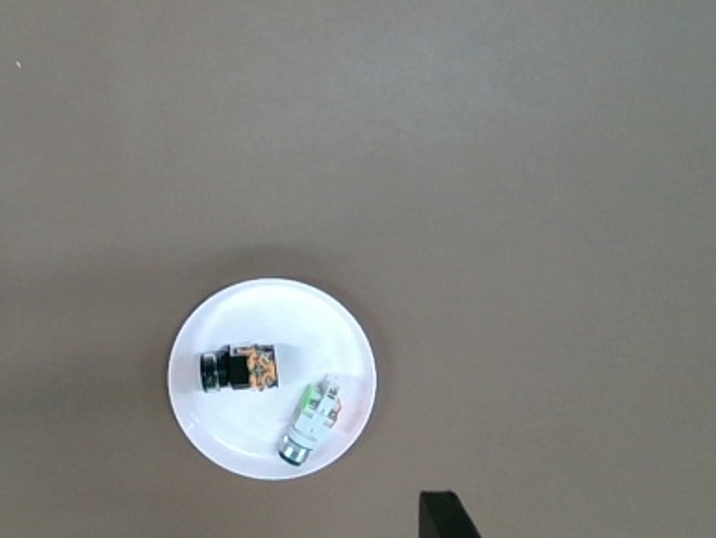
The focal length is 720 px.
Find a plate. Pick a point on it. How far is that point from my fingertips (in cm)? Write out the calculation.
Where the fingertips would meet: pixel (207, 507), depth ≈ 16.4 cm
Plate: pixel (236, 427), depth ≈ 65.7 cm
Forward = object depth − fingertip depth = 65.7 − 16.4 = 49.3 cm
Right of the fingertips ≈ -0.6 cm
Down from the fingertips ≈ 10.7 cm
Total distance = √(forward² + right² + down²) = √(49.3² + (-0.6)² + 10.7²) = 50.5 cm
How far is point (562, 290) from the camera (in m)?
0.636
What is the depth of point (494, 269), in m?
0.636
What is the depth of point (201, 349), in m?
0.648
